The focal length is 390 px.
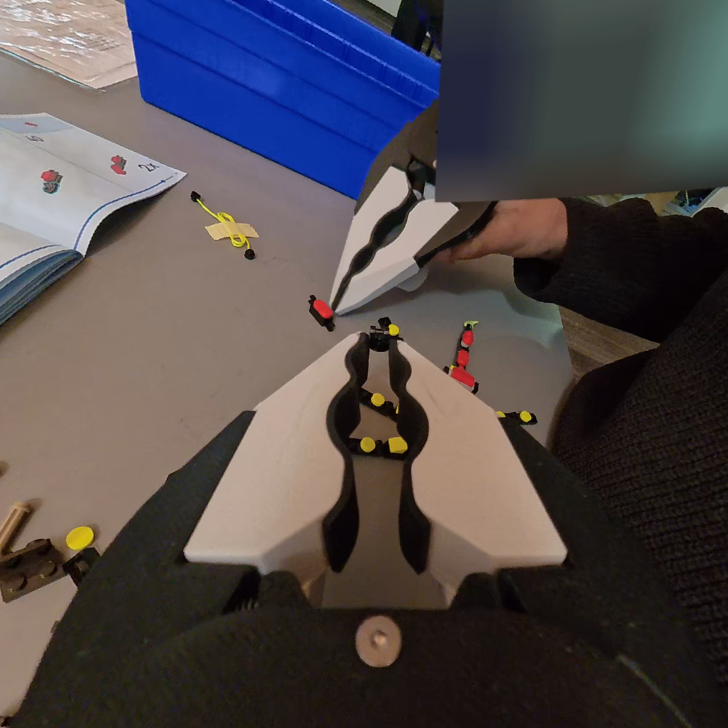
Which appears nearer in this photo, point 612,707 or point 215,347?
point 612,707

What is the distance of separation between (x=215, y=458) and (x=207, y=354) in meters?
0.149

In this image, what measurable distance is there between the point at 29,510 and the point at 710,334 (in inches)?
12.56

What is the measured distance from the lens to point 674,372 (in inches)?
8.08

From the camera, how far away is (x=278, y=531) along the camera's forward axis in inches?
2.66

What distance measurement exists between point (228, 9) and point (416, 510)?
0.385 m

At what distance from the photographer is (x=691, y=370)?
196 mm

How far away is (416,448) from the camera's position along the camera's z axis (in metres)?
0.102

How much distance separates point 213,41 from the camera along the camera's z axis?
0.321m

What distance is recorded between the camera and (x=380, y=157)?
27.0 centimetres

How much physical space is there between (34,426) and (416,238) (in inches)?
8.41

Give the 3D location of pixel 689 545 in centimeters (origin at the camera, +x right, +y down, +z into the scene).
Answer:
(13.6, 7.6, 15.1)

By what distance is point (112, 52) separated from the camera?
1.338 feet

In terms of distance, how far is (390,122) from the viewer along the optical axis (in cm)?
33.4

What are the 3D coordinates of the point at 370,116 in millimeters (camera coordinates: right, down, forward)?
(7, -206, 335)

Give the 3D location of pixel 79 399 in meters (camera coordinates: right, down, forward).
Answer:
(-0.126, 0.017, 0.182)

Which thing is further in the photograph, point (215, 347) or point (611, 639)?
point (215, 347)

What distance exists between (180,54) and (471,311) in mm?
319

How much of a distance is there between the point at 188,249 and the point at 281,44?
0.598 ft

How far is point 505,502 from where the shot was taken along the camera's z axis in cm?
7.1
